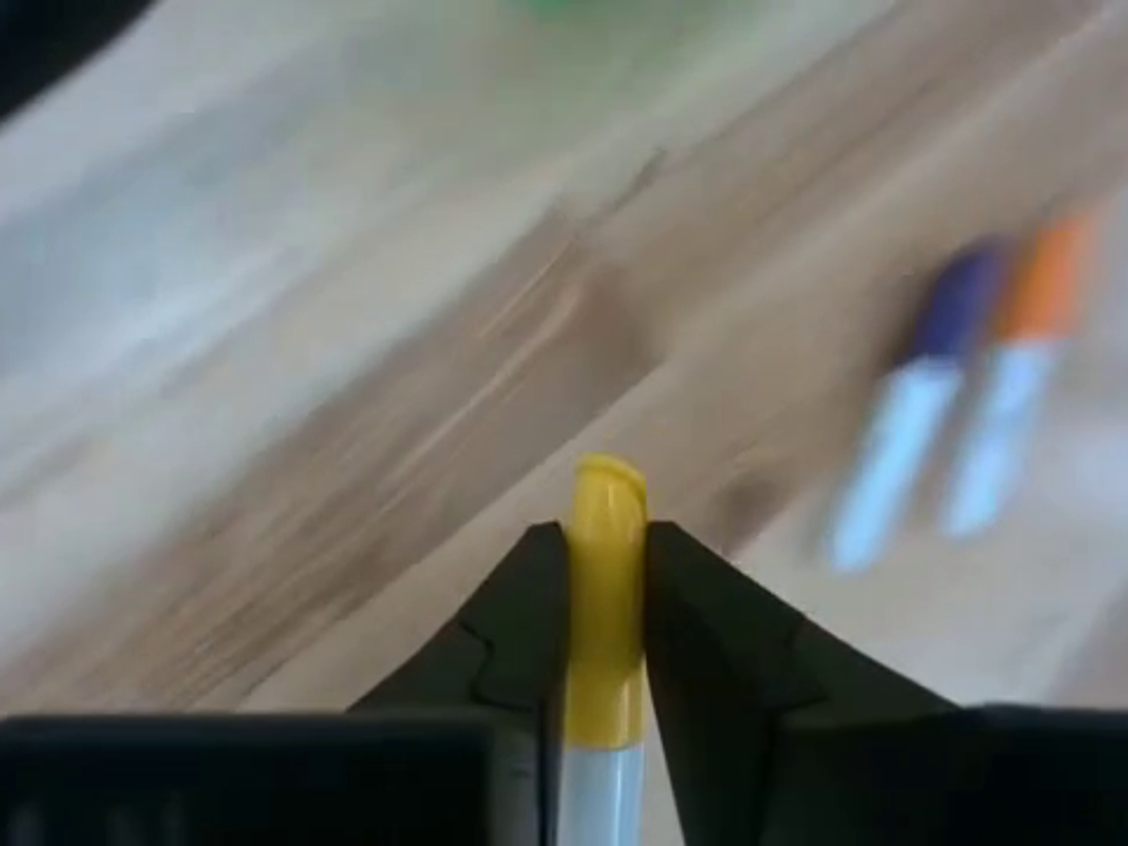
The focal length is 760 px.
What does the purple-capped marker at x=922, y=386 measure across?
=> 1.5 centimeters.
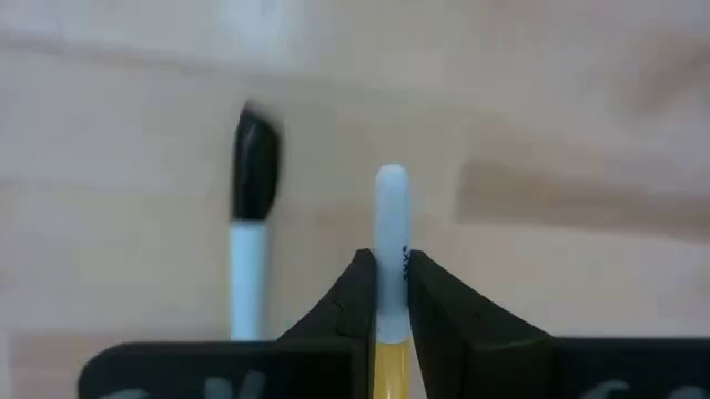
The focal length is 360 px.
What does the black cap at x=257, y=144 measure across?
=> 1.5 centimeters.
